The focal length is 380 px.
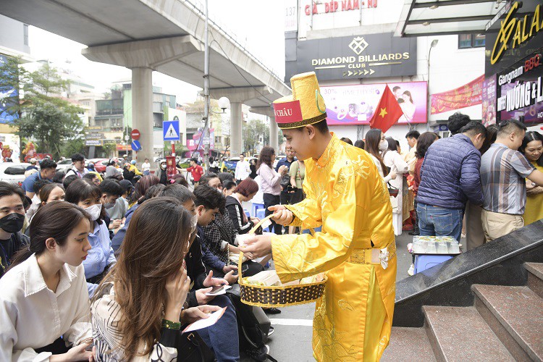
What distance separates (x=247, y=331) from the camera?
143 inches

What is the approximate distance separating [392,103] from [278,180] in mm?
2504

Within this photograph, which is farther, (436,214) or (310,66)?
(310,66)

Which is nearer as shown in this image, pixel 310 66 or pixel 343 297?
pixel 343 297

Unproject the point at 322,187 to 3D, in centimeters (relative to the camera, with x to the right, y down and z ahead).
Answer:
(28, 3, 205)

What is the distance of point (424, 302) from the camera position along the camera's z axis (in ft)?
11.3

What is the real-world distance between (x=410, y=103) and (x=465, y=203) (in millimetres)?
16966

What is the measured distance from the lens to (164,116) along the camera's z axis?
224 feet

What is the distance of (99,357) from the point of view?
5.63ft

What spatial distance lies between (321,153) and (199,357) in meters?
1.18

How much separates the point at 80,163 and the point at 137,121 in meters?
13.7

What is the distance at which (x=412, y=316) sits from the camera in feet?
11.5

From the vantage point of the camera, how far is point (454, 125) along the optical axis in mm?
4711

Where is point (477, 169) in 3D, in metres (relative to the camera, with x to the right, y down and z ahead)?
(2.21, -0.13, 4.07)

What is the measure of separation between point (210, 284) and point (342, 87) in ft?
64.9

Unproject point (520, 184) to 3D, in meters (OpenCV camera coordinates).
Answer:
(2.57, 0.04, 3.89)

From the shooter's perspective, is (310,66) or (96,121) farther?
(96,121)

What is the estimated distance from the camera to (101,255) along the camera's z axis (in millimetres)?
3369

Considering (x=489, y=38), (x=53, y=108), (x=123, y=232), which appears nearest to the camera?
(x=123, y=232)

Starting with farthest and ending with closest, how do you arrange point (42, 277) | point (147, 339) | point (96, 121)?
point (96, 121) → point (42, 277) → point (147, 339)

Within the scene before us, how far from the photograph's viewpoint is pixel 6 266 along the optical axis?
2723 mm

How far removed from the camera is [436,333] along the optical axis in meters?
2.93

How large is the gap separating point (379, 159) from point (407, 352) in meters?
3.01
